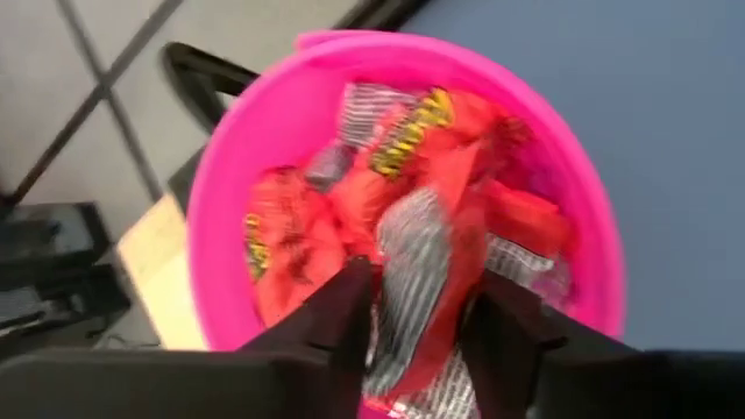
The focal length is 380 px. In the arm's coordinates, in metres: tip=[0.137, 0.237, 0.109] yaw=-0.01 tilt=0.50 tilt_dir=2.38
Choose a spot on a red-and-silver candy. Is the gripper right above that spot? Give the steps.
Red-and-silver candy: at (425, 274)
Where the gripper would land: (410, 278)
Error right in the image ≈ 0.011 m
Error up in the image ≈ 0.006 m
Image right, in the arm's axes = (cos(yaw), sin(yaw)) = (cos(-0.01), sin(-0.01)) = (1.000, -0.010)
Image up, in the arm's axes = (-sin(yaw), cos(yaw)) = (0.010, 1.000)
Move = error right · image right + error up · image up = 0.011 · (1.000, -0.010) + 0.006 · (0.010, 1.000) = (0.011, 0.006) m
Target = tip + move = (0.137, 0.237) + (0.011, 0.006) = (0.148, 0.243) m
Distance to move = √(0.011² + 0.006²) = 0.013 m
Lined up (within 0.02 m)? 0.013 < 0.02, so yes
